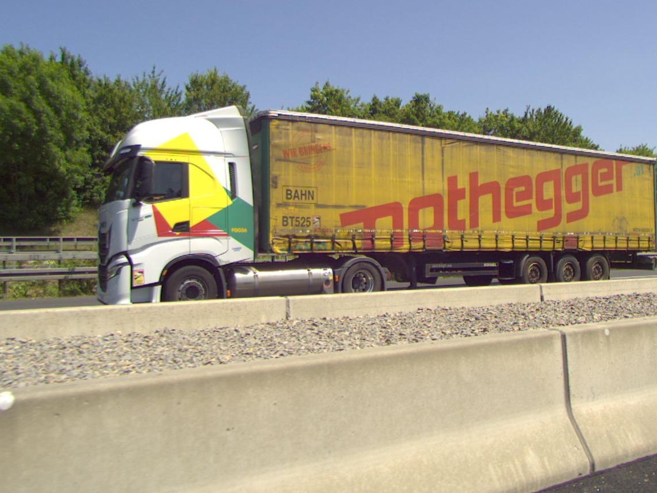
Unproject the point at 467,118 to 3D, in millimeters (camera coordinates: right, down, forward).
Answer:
(13760, -12006, 54324)

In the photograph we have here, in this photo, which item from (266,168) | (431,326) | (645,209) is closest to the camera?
(431,326)

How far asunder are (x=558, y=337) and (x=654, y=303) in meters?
3.71

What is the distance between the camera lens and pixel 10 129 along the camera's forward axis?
32.4 metres

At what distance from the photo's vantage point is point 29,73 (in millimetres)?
31693

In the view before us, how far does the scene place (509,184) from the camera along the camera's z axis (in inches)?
582

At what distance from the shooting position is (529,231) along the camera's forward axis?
1515cm

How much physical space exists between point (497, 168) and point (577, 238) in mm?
3704

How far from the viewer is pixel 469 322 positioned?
505 centimetres

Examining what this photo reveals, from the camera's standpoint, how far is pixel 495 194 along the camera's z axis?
14.6 metres

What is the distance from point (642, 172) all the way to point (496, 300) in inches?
546

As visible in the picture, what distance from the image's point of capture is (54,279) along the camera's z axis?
16.5 m

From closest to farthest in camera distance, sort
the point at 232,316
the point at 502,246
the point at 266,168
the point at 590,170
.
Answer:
the point at 232,316, the point at 266,168, the point at 502,246, the point at 590,170

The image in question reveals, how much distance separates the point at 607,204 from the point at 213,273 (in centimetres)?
1226

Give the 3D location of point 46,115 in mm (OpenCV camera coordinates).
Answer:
(-15644, -6970, 31636)

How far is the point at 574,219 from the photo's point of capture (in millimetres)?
16097

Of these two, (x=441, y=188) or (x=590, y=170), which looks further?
(x=590, y=170)

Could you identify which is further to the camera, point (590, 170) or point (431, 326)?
point (590, 170)

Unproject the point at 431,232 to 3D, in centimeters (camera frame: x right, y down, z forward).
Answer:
(250, -33, 1350)

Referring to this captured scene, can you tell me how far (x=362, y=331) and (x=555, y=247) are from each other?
13.3m

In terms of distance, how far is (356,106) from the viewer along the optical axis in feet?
168

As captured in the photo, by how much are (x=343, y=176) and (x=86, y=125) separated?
31.1m

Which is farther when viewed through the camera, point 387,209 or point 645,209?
point 645,209
